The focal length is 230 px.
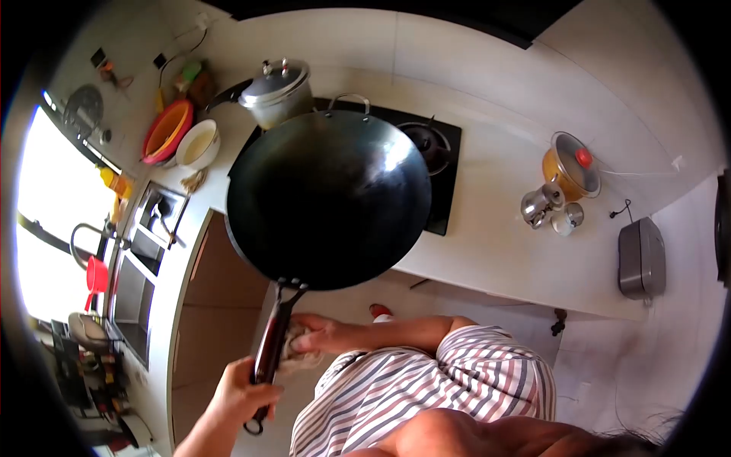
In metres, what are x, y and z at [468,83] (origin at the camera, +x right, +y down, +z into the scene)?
(0.325, -0.519, 0.669)

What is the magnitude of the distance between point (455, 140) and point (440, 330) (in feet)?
1.961

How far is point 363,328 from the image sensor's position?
1.094ft

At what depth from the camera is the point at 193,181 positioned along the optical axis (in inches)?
25.44

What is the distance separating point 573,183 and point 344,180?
2.285 feet

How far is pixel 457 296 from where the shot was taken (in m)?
1.307

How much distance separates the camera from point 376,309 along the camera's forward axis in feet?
4.348

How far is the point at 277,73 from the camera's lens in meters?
0.512

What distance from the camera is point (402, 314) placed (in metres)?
1.373

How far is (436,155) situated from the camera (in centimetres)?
65.8

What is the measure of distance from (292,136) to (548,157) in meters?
0.782

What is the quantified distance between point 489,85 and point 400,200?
0.620 meters

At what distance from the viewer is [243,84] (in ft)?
1.660

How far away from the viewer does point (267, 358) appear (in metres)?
0.245

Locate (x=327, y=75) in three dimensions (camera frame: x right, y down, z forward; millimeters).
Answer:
(-197, -603, 758)

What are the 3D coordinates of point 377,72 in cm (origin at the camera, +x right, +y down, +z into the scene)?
(0.2, -56.2, 70.5)
